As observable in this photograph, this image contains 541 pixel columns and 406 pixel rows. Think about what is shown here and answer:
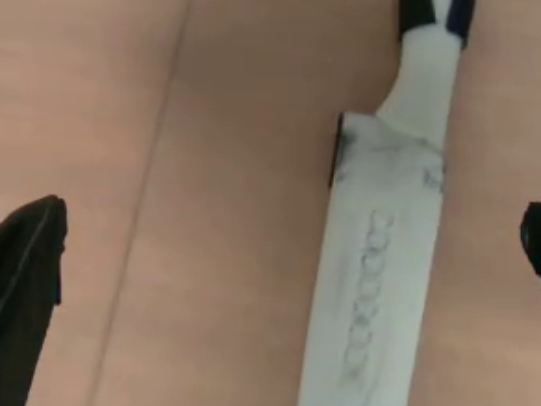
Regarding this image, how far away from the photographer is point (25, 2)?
256 millimetres

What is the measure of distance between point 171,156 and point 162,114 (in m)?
0.018

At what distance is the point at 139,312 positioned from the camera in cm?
23.4

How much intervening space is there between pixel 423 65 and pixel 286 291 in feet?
0.342

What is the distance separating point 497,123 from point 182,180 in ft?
0.421

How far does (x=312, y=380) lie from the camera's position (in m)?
0.223

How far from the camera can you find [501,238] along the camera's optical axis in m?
0.240

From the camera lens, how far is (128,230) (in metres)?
0.239

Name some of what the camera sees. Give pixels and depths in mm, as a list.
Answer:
- knife (378, 271): 224 mm

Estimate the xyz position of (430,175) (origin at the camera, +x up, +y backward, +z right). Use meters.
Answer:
(0.010, -0.235, 0.061)

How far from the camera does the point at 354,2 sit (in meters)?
0.256

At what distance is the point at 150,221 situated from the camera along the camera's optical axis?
0.240 metres

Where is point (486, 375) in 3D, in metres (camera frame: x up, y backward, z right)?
(-0.066, -0.232, 0.083)

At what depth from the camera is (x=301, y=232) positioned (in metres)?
0.240

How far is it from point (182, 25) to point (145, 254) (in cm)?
9.6
